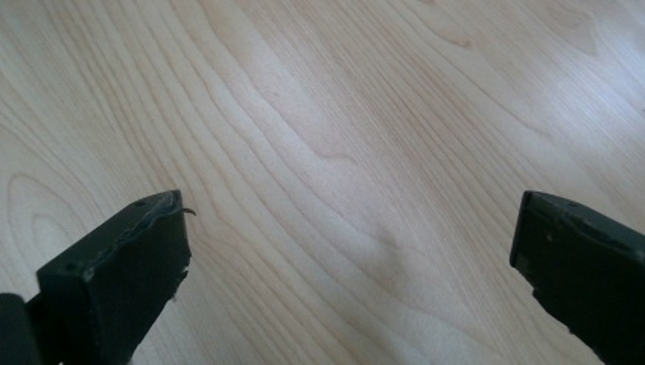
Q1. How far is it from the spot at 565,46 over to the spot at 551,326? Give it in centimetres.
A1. Somewhere around 15.1cm.

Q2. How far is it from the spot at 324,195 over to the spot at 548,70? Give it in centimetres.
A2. Somewhere around 14.4cm.

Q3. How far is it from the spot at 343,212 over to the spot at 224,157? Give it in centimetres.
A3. Somewhere around 6.0cm.

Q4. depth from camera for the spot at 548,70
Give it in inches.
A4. Approximately 7.1in.

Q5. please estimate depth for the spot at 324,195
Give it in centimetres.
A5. Its depth is about 15.2cm.

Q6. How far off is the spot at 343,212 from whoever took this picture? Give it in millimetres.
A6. I'd estimate 151mm.

